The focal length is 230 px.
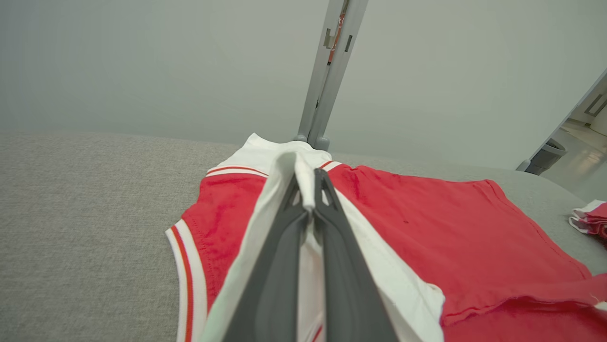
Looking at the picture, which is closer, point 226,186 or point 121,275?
point 121,275

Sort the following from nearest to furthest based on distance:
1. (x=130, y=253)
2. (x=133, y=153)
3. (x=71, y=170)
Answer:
(x=130, y=253), (x=71, y=170), (x=133, y=153)

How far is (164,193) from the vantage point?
209 mm

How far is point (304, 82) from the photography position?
543 mm

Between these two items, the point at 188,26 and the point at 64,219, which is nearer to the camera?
the point at 64,219

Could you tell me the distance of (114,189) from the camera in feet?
0.655

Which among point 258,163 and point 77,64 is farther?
point 77,64

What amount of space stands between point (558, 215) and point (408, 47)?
17.46 inches

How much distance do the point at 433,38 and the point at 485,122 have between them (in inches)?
15.56

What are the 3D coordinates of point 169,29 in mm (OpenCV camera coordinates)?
(-253, -251, 421)

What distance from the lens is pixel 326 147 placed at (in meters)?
0.667

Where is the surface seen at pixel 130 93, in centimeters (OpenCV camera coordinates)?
(-36.5, -14.7, 47.2)

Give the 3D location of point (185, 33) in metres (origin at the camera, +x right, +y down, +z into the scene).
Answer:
(-0.227, -0.248, 0.432)

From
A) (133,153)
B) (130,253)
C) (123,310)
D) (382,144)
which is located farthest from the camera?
(382,144)

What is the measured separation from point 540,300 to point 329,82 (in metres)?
0.510

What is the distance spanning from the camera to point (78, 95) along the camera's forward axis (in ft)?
1.475

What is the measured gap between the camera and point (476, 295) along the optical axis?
0.607ft

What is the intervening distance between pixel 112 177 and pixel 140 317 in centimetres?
14.0

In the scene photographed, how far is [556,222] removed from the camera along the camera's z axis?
325 mm

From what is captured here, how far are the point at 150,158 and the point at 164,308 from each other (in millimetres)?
164

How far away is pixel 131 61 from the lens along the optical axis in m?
0.438

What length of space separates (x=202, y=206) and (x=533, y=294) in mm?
305

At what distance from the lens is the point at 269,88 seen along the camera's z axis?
53.2 centimetres
